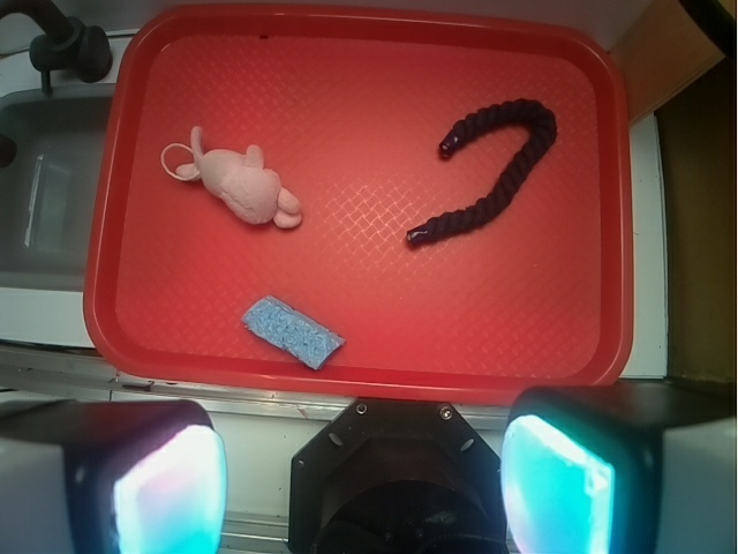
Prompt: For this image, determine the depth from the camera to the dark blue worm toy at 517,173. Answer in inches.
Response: 11.5

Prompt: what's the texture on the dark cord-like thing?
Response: twisted, rope-like

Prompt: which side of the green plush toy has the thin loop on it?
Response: The plush toy is pink, not green, and the loop is on its left end.

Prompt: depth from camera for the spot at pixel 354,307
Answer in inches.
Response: 11.6

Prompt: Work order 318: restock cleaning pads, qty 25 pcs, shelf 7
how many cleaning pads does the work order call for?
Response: 25 pcs

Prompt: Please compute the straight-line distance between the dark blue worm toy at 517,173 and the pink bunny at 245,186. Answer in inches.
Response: 8.1

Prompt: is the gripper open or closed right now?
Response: It's open, with a wide gap between the two fingers.

